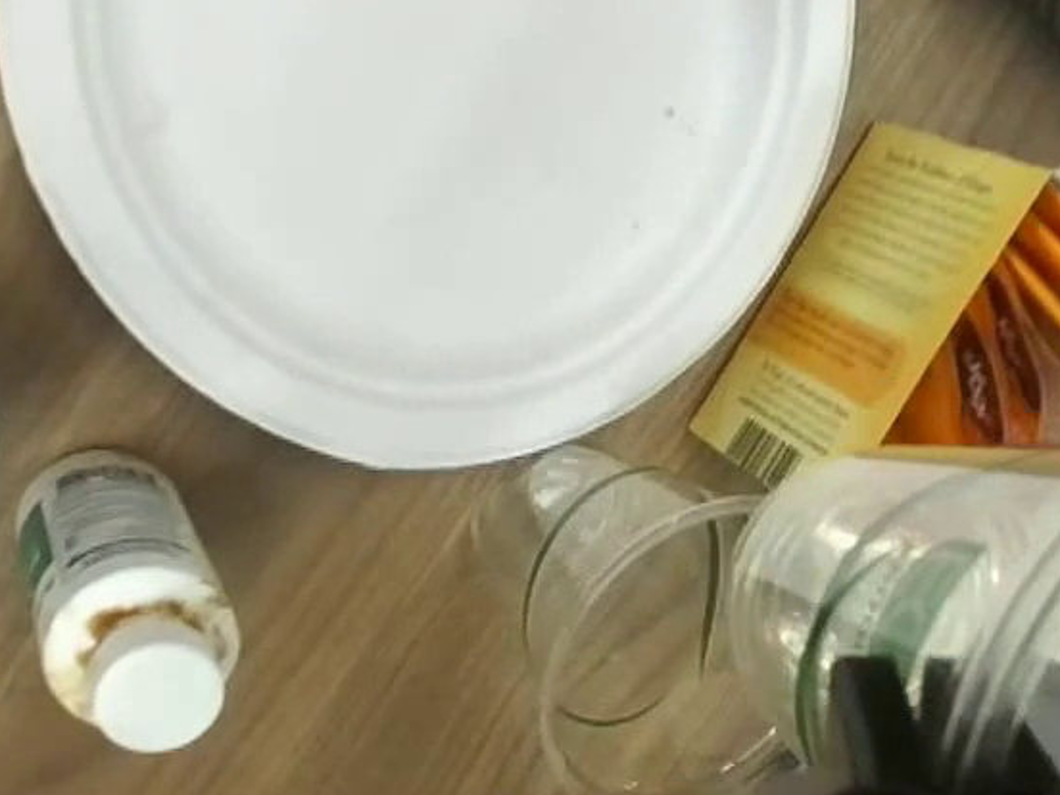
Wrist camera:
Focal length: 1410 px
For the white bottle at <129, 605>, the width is 3.9 centimeters.
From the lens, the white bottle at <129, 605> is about 30.6 centimeters away.
